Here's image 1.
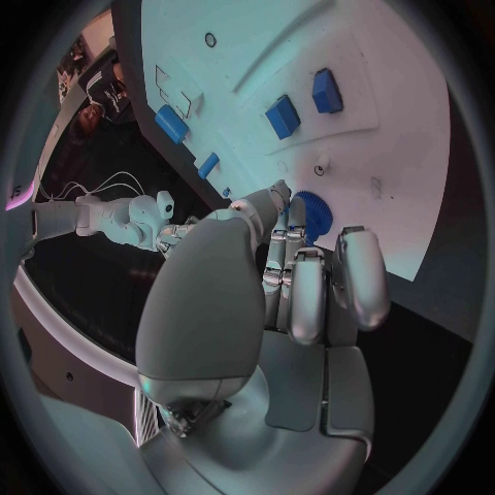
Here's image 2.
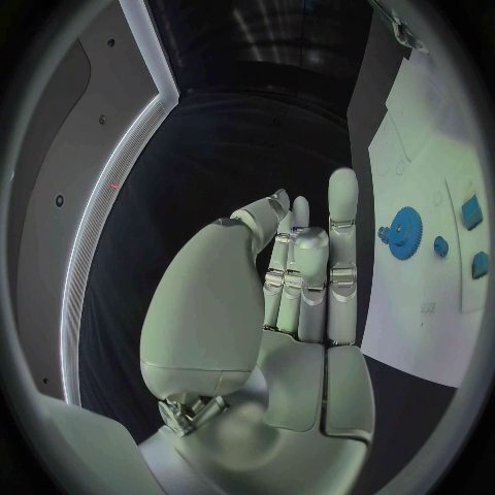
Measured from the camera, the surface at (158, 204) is 77.0 centimetres away.
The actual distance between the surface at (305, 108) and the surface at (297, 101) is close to 9.5 centimetres.
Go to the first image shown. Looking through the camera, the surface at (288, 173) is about 15.3 centimetres away.
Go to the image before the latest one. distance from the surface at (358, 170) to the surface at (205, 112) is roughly 19.1 centimetres
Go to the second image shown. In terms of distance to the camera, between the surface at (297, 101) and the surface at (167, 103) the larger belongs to the surface at (167, 103).
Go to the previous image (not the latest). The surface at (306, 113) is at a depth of 8.0 centimetres.
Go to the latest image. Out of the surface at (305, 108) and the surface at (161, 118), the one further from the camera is the surface at (161, 118).
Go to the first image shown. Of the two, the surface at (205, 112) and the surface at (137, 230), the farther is the surface at (137, 230).
